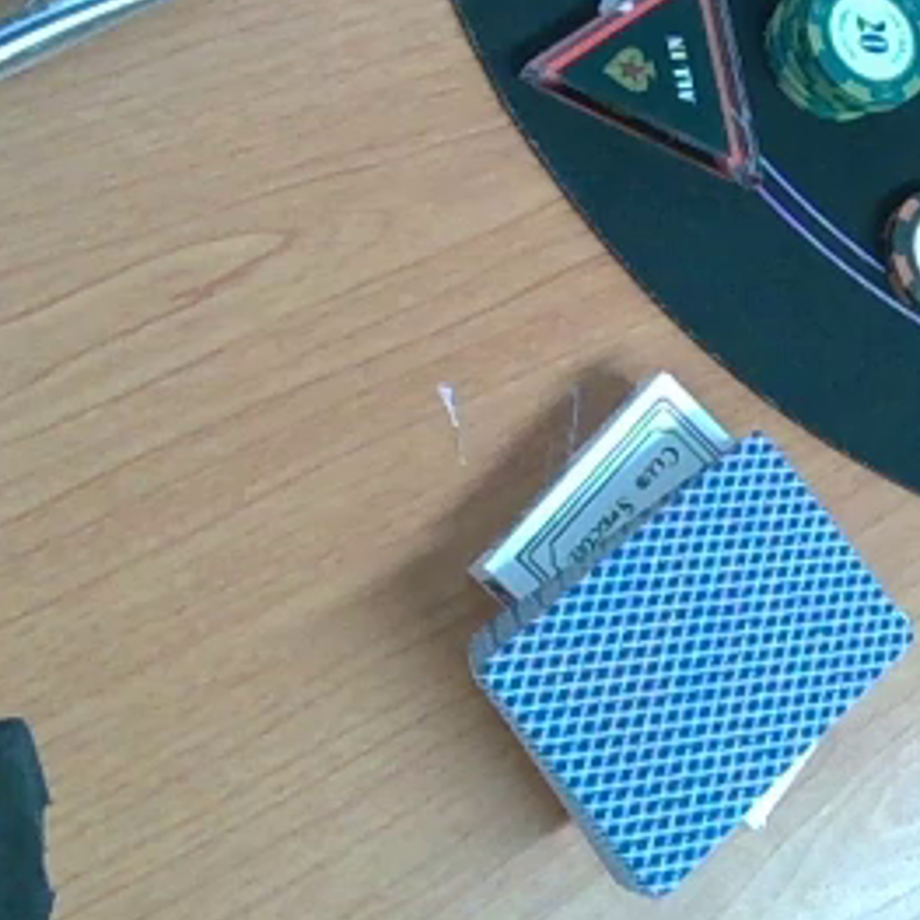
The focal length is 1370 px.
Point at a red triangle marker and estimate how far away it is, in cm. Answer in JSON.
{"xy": [652, 68], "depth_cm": 36.5}
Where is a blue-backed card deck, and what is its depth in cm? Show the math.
Location: (666, 680)
Edge pixels: (551, 778), (856, 550)
Span in pixels = sqrt((856 - 551)**2 + (778 - 550)**2) = 381 px
True span ~ 8.7 cm
Distance from the camera = focal length * true span / span in pixels = 1370 * 8.7 / 381 = 31.3 cm
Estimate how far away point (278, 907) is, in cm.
28.9
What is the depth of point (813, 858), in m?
0.337
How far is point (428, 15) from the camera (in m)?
0.352
